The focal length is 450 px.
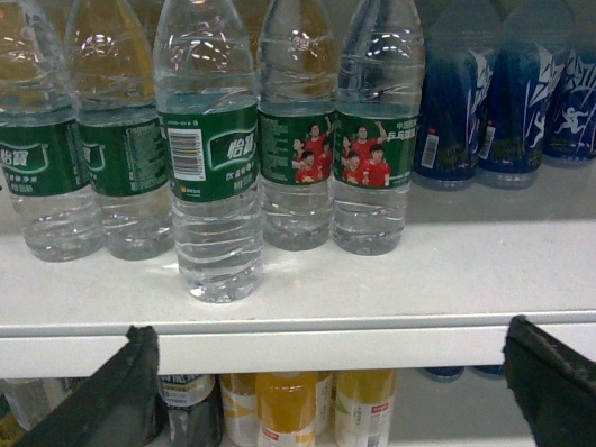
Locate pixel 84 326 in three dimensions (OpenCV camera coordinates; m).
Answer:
(-0.144, 0.070, 0.297)

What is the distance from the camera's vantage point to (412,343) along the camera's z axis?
0.308m

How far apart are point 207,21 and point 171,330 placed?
7.69 inches

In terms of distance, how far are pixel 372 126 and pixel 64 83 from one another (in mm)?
222

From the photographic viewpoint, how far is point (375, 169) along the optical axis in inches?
13.41

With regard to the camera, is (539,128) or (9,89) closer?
(9,89)

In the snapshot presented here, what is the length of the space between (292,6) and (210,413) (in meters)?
0.419

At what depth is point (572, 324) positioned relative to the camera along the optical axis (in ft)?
1.039

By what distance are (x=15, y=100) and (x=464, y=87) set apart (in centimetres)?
39.2

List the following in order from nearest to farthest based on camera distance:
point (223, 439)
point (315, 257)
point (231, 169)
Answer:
point (231, 169)
point (315, 257)
point (223, 439)

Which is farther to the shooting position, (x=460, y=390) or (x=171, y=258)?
(x=460, y=390)

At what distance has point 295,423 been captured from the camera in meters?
0.441

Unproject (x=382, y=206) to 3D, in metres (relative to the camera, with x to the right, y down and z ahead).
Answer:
(0.067, -0.013, 0.359)

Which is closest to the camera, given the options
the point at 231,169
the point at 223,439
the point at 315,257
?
the point at 231,169

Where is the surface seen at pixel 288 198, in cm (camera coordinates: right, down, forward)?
(-0.8, -2.0, 36.2)

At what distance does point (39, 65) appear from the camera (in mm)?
305

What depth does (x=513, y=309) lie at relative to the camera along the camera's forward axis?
31.8cm

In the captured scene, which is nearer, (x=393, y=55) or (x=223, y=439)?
(x=393, y=55)

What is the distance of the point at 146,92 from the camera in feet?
1.047

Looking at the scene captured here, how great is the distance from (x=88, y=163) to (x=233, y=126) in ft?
0.451

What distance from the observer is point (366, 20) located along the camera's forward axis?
0.313m

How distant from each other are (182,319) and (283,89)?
0.177 m

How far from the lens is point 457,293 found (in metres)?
0.333
